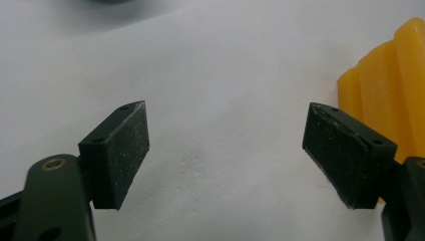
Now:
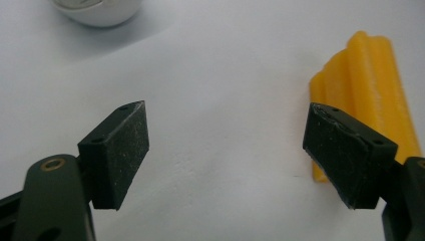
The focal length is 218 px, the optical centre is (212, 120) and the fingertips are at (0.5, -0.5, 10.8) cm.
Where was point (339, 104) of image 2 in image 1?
[382, 105]
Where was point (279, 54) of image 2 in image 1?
[304, 47]
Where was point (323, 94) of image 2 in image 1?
[357, 93]
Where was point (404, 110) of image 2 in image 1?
out of view
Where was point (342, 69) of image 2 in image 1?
[386, 64]
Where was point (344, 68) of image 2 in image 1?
[390, 63]
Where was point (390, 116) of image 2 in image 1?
out of view
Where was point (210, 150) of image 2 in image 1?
[222, 149]
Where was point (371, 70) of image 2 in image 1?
out of view
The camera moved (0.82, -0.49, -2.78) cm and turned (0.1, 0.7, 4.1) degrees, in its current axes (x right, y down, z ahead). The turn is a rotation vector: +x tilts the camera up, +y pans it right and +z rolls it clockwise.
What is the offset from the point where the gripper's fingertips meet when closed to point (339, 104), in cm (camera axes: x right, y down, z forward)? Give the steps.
Match in image 1: (382, 105)
Lens distortion: small
Corrected for the turn = (382, 105) rotated by (-0.1, -0.7, -4.1) degrees = (376, 94)
Parallax in x = 376 − 339 = 37 px
Pixels from centre = 376 − 212 = 164 px
Depth = (focal length × move right − pixels from centre × move ahead) / parallax = (218 × 0.82 − 164 × (-2.78)) / 37 = (178.76 − (-455.92)) / 37 = 634.68 / 37 = 17.2 cm
Right of the camera = (x − centre x) × depth / focal length = (339 − 212) × 17.2 / 218 = 10.0 cm
Down from the camera = (y − centre y) × depth / focal length = (104 − 120) × 17.2 / 218 = -1.3 cm
Offset = (right, down, depth) − fingertips = (10.0, -1.3, 17.2) − (0.5, -0.5, 10.8) = (9.5, -0.8, 6.4) cm
Between the fingers? no
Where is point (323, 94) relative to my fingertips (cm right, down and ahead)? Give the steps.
Match in image 1: (357, 93)
Lens distortion: small
Corrected for the turn = (357, 93) rotated by (-0.1, -0.7, -4.1) degrees = (351, 83)
Parallax in x = 351 − 323 = 28 px
Pixels from centre = 351 − 212 = 139 px
Depth = (focal length × move right − pixels from centre × move ahead) / parallax = (218 × 0.82 − 139 × (-2.78)) / 28 = (178.76 − (-386.42)) / 28 = 565.18 / 28 = 20.2 cm
Right of the camera = (x − centre x) × depth / focal length = (323 − 212) × 20.2 / 218 = 10.3 cm
Down from the camera = (y − centre y) × depth / focal length = (94 − 120) × 20.2 / 218 = -2.4 cm
Offset = (right, down, depth) − fingertips = (10.3, -2.4, 20.2) − (0.5, -0.5, 10.8) = (9.8, -1.9, 9.4) cm
Between the fingers? no
